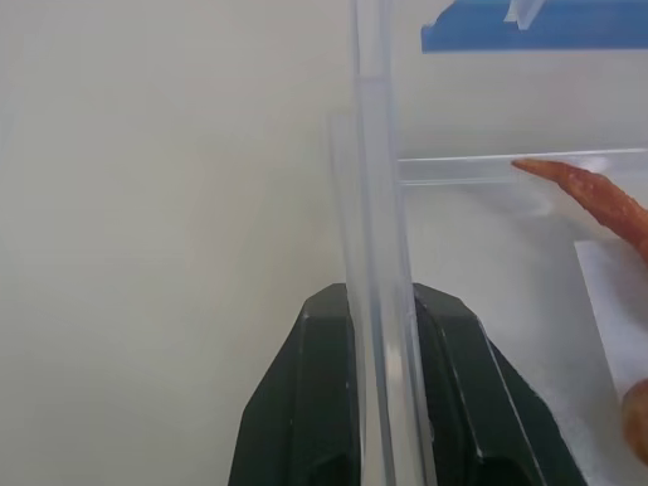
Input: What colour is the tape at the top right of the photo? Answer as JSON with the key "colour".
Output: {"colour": "blue"}
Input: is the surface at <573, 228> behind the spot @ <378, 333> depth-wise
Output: yes
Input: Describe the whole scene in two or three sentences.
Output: A gripper with two dark fingers is at a clear plastic wall above a pale surface. To the right of the wall are a tapered, orange-red object, a piece of white material and part of a rounded brownish object. A strip of blue tape is visible near the top right.
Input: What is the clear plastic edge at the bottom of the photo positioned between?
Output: The clear plastic edge is between the two dark gripper fingers.
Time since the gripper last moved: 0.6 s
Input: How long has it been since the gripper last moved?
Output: It has been 0.6 s since the gripper last moved.
